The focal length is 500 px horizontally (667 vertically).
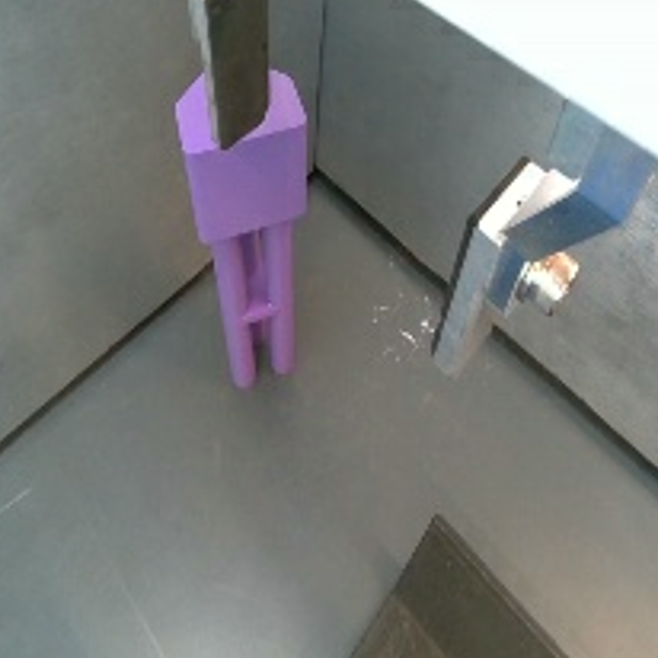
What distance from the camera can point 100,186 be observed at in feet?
1.031

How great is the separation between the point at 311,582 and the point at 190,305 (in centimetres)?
16.7

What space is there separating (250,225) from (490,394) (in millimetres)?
183

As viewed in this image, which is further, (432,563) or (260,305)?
(260,305)

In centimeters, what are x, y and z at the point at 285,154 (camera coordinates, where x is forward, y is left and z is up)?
(21.4, 1.9, 5.6)

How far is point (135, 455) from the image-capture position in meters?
0.299

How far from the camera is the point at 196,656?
0.252 meters

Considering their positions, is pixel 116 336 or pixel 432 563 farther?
pixel 116 336

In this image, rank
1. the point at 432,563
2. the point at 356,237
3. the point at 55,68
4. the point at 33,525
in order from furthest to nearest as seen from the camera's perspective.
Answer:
the point at 356,237, the point at 55,68, the point at 33,525, the point at 432,563

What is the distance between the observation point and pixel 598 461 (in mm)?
310

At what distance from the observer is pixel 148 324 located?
1.121 ft

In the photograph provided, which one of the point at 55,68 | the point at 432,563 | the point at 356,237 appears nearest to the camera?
the point at 432,563

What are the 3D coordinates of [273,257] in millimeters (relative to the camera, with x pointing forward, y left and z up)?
(262, 29, 28)

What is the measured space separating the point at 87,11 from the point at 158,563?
0.847ft

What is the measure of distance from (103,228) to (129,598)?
17.1cm

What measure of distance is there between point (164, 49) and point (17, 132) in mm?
104

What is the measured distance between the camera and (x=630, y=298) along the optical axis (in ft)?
0.999

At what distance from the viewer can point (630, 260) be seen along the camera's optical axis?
0.304 m

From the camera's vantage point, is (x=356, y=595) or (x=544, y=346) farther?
(x=544, y=346)

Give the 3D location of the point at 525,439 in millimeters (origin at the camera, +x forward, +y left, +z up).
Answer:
(315, -121, -51)

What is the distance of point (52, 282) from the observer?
30.1cm

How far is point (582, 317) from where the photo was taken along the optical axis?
0.315 metres

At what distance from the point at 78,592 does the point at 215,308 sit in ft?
0.515
